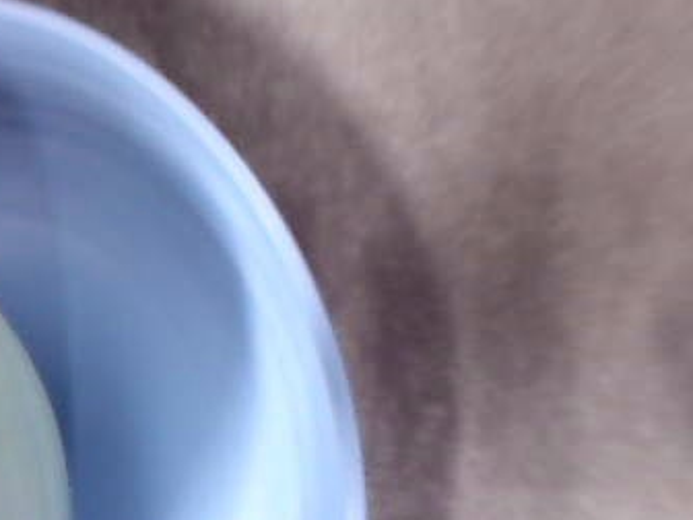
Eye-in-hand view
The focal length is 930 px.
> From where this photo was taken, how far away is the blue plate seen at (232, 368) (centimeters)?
Approx. 18.8 cm
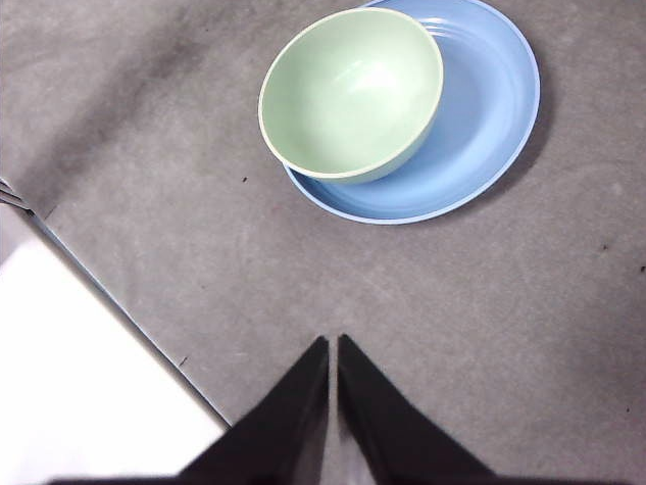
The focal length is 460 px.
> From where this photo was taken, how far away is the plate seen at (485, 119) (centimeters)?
Approx. 34.8 cm
